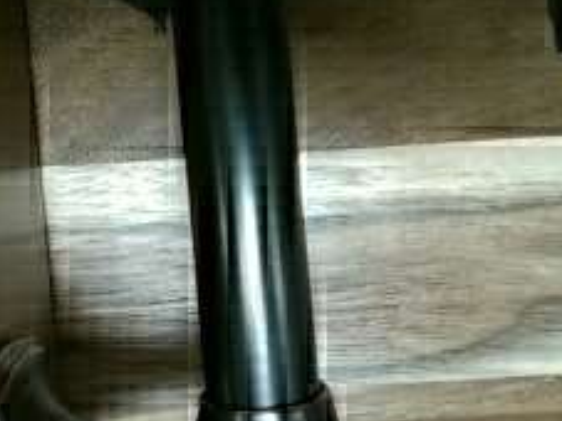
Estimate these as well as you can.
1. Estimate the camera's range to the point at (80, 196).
That's 20.1 centimeters.
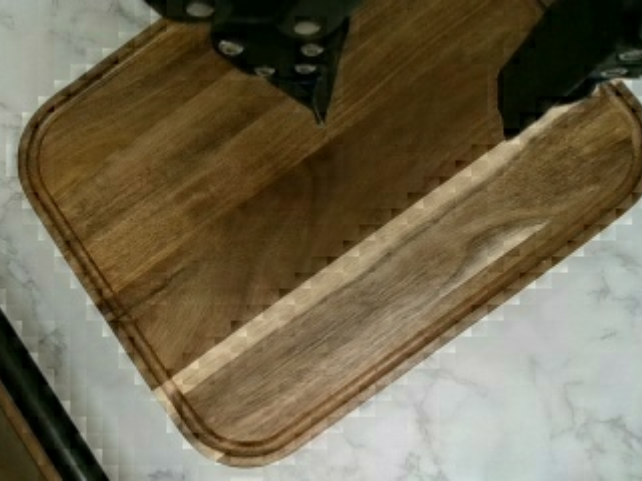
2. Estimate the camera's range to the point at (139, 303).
That's 43.4 centimeters.
